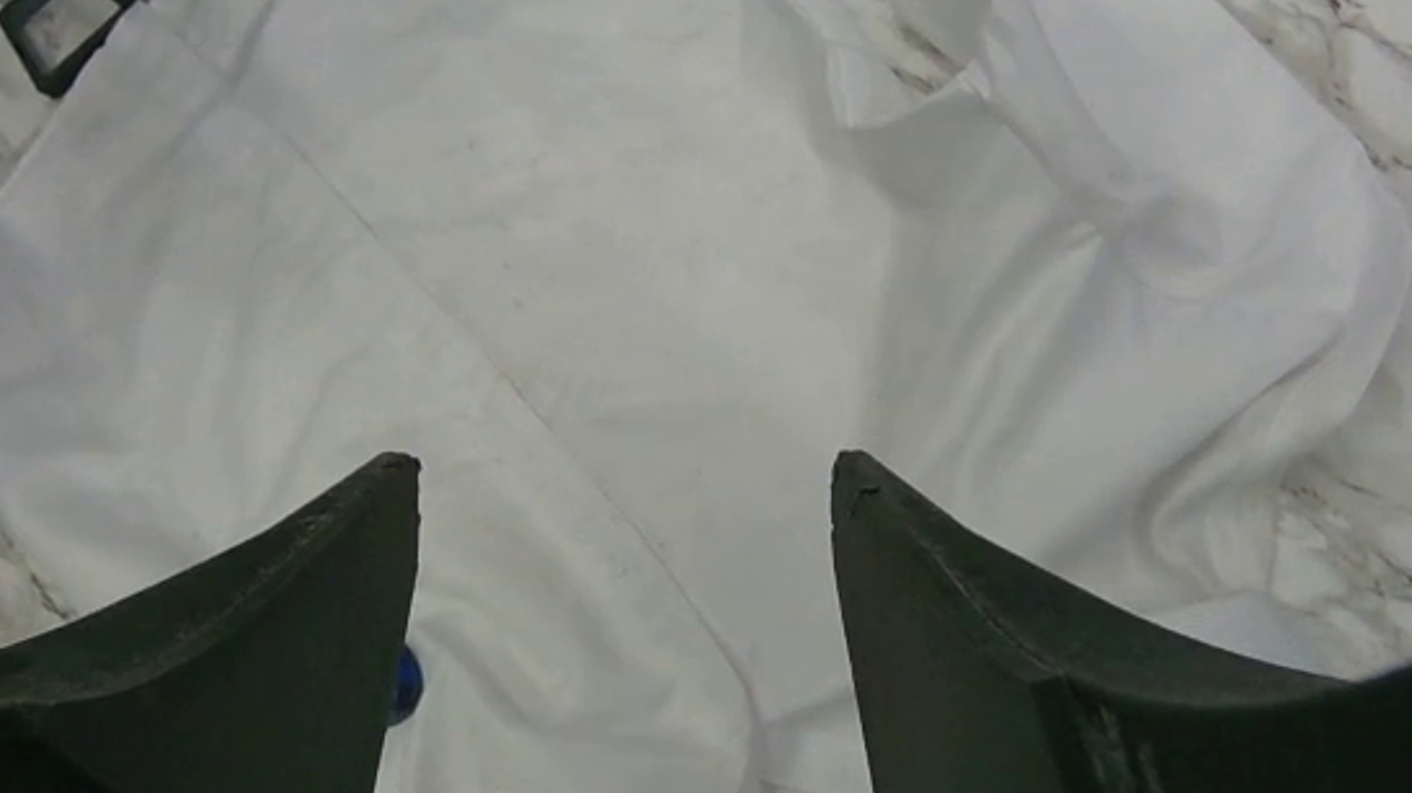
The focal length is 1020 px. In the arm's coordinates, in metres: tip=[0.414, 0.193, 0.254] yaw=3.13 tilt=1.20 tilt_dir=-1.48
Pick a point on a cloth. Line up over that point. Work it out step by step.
Cloth: pixel (504, 171)
Where the gripper would land: (803, 588)
Error right in the image ≈ -0.122 m
Error up in the image ≈ 0.183 m
Image right, in the arm's axes = (cos(yaw), sin(yaw)) = (cos(3.13), sin(3.13)) = (-1.000, 0.012)
Image up, in the arm's axes = (-sin(yaw), cos(yaw)) = (-0.012, -1.000)
Move = error right * image right + error up * image up = -0.122 * (-1.000, 0.012) + 0.183 * (-0.012, -1.000) = (0.120, -0.184) m
Target = tip + move = (0.414, 0.193) + (0.120, -0.184) = (0.534, 0.009) m
Distance to move = sqrt(0.120^2 + (-0.184)^2) = 0.220 m
Lined up already (within 0.02 m)? 0.220 >= 0.02, so no
